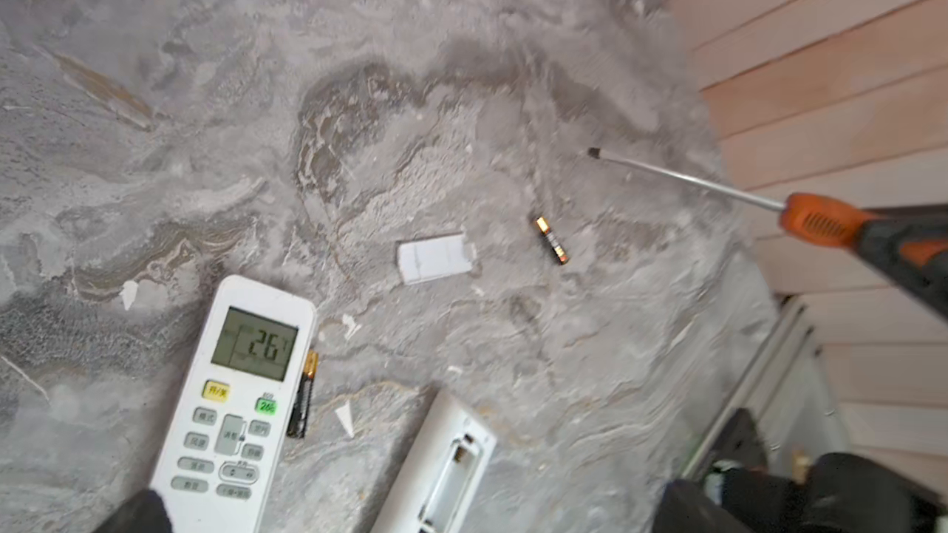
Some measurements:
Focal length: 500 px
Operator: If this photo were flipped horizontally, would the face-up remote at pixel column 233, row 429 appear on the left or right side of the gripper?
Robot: right
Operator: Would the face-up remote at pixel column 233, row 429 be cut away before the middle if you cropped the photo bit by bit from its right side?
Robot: no
